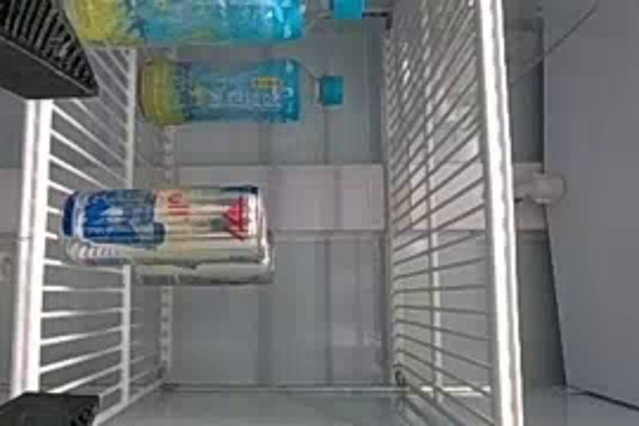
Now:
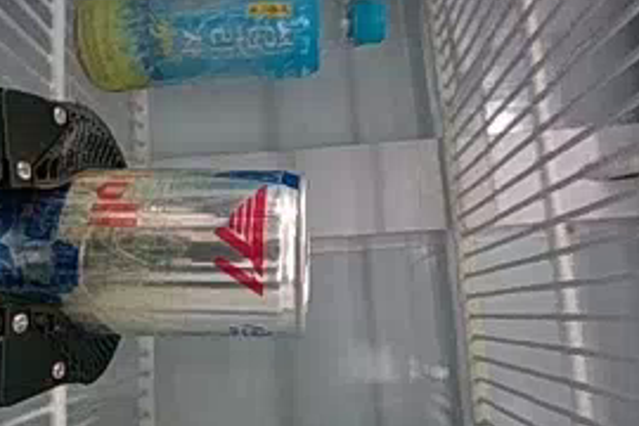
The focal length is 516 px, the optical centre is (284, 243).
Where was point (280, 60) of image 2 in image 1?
[272, 114]
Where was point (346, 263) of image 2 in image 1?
[313, 249]
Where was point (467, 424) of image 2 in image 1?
[389, 367]
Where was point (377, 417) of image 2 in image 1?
[327, 359]
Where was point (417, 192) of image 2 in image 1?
[366, 202]
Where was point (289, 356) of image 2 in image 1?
[268, 313]
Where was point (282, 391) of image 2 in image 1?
[262, 338]
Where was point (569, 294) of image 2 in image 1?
[435, 276]
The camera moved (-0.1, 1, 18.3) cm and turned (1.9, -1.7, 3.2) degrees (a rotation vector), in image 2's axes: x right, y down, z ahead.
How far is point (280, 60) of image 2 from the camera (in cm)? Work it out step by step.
In image 1: (272, 114)
Lens distortion: small
With the camera's turn undone = (272, 114) rotated by (-1.9, 1.7, -3.2) degrees = (281, 133)
Shift in y = 133 - 60 = 73 px
Pixels from centre = 133 - 243 = -110 px
Depth = (focal length * move down - pixels from centre * move ahead) / shift = (516 * 1 - (-110) * 18.3) / 73 = (516 - (-2013)) / 73 = 2529 / 73 = 34.6 cm
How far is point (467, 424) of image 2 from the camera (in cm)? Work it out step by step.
In image 1: (389, 367)
Lens distortion: small
With the camera's turn undone = (389, 367) rotated by (-1.9, 1.7, -3.2) degrees = (413, 380)
Shift in x = 413 - 467 = -54 px
Pixels from centre = 413 - 284 = 129 px
Depth = (focal length * move right - pixels from centre * move ahead) / shift = (516 * (-0.1) - 129 * 18.3) / (-54) = (-51.6 - 2360.7) / (-54) = -2412.3 / (-54) = 44.7 cm
